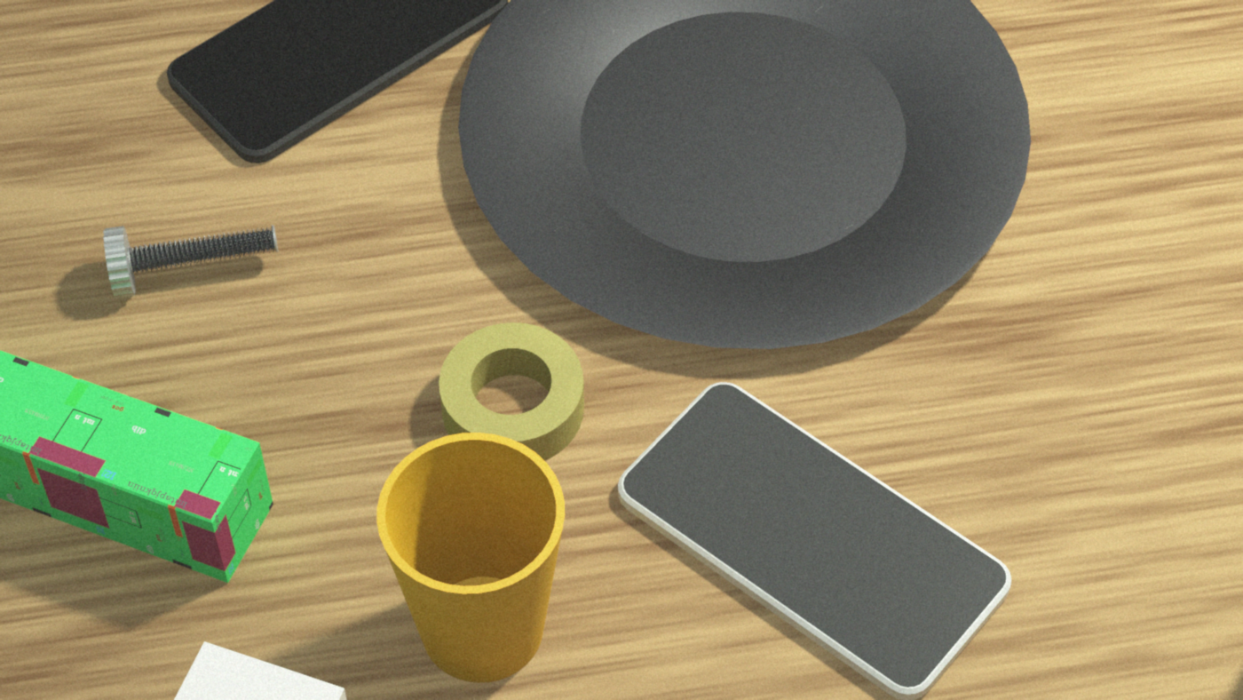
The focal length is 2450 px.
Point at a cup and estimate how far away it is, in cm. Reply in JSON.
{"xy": [474, 538], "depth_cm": 91.5}
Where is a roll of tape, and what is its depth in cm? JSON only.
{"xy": [519, 359], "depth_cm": 98.1}
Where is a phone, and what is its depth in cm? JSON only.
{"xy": [816, 539], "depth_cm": 93.7}
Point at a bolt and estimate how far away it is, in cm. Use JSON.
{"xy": [175, 254], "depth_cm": 100.6}
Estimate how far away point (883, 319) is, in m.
0.988
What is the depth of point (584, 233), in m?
1.020
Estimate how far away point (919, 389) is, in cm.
98.7
